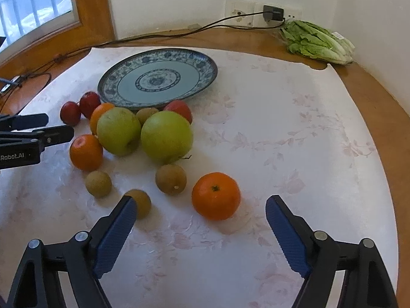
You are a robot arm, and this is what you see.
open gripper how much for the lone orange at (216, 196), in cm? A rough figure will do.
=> 4 centimeters
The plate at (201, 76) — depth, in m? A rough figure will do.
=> 0.26 meters
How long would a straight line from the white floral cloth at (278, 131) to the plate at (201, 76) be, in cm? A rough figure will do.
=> 14 centimeters
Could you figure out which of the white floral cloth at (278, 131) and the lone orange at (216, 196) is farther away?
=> the white floral cloth
